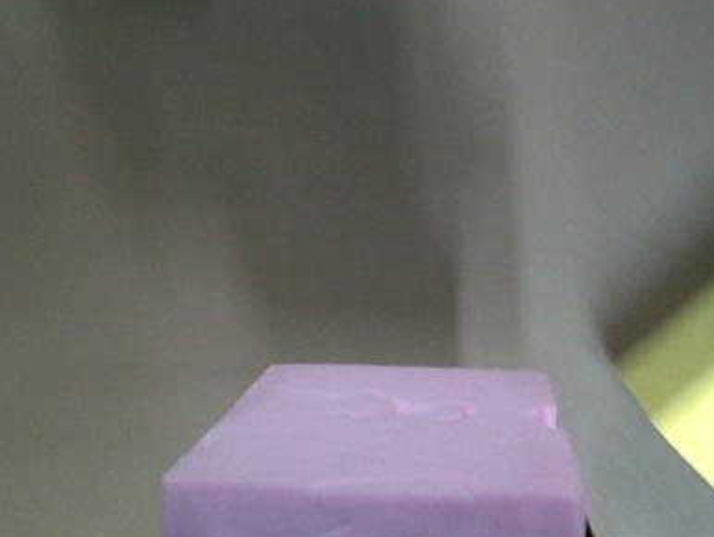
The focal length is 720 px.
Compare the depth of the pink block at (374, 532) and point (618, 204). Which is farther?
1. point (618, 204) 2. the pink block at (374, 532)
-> 1.
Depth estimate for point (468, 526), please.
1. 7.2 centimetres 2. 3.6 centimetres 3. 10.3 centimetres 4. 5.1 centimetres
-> 3.
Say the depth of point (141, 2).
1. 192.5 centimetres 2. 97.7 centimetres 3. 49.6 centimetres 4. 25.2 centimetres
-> 4.
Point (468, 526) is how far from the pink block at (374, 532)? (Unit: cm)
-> 1.4 centimetres
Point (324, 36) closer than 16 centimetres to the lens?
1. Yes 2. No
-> 2.
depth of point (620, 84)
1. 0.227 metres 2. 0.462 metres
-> 1.
